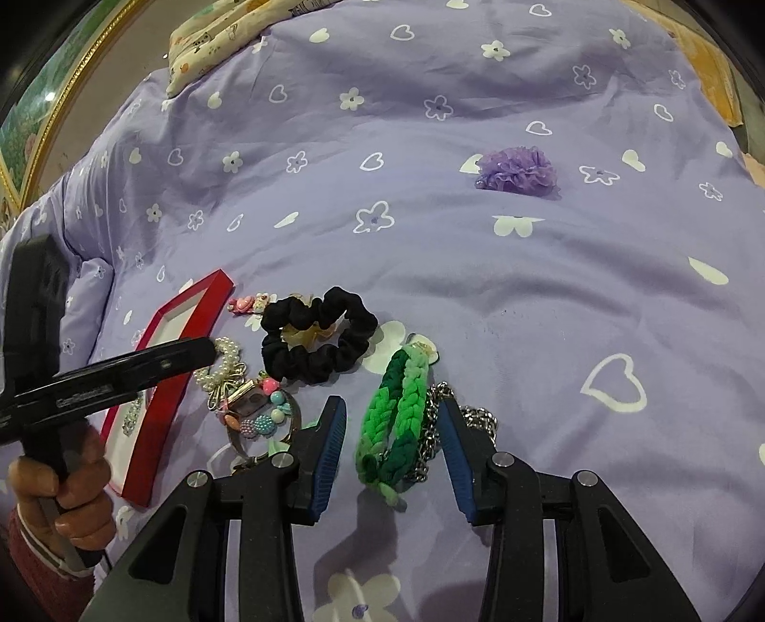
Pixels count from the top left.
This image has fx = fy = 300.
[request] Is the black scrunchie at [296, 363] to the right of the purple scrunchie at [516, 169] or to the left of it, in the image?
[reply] left
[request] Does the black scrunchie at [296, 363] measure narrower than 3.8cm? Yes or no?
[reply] no
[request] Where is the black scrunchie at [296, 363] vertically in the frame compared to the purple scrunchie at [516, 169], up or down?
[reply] down
